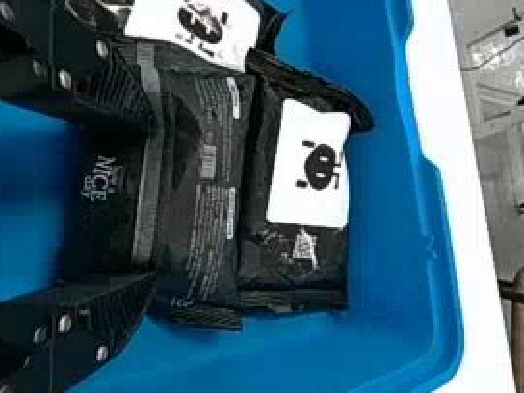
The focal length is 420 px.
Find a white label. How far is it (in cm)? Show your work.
Position in the image: (311, 180)
Edges: (306, 223), (317, 112)
Size in pixels = √((317 - 306)² + (223 - 112)²) = 112 px
True size ≈ 6.4 cm
Depth = focal length · true size / size in pixels = 420 · 6.4 / 112 = 24.0 cm
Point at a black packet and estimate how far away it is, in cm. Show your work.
Position in the image: (293, 220)
Edges: (300, 310), (311, 73)
Size in pixels = √((311 - 300)² + (310 - 73)²) = 237 px
True size ≈ 13.8 cm
Depth = focal length · true size / size in pixels = 420 · 13.8 / 237 = 24.5 cm
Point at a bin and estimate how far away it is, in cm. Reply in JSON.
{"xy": [316, 370], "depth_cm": 21.9}
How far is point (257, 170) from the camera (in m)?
0.222
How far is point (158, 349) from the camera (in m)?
0.218
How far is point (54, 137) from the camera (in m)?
0.202
